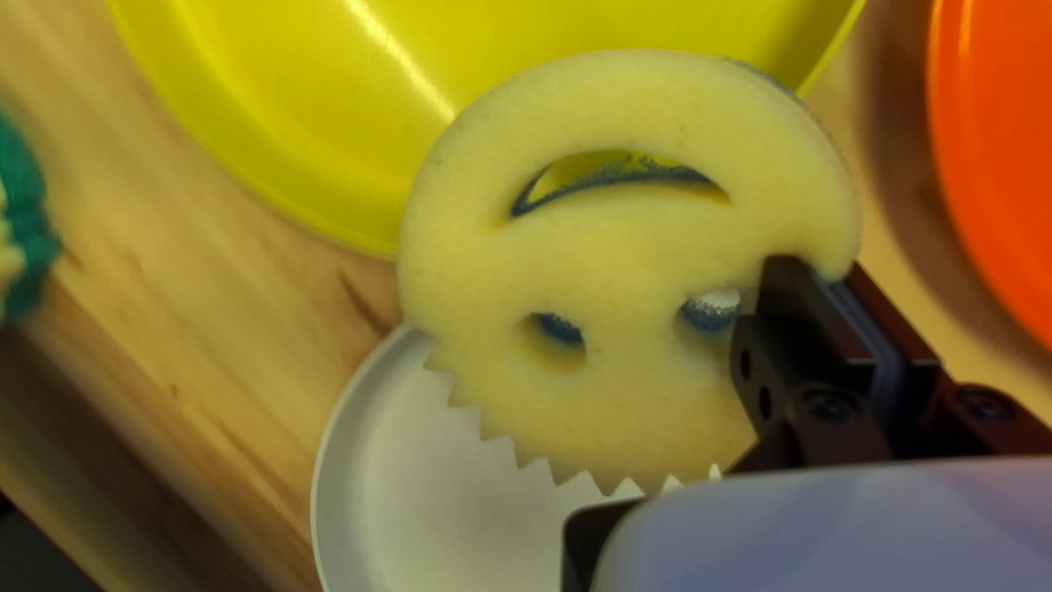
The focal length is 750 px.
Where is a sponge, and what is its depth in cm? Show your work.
Pixel: (637, 170)
Edges: (512, 441), (722, 57)
Size in pixels = sqrt((722 - 512)^2 + (441 - 57)^2) = 438 px
Real size ≈ 9.7 cm
Distance = focal length * real size / size in pixels = 750 * 9.7 / 438 = 16.6 cm
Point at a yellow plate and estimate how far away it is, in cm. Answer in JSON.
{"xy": [321, 29], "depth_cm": 25.6}
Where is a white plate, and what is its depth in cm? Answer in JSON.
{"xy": [434, 521], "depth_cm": 32.2}
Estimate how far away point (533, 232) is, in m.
0.156
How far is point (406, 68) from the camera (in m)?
0.255
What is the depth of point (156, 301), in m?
0.315
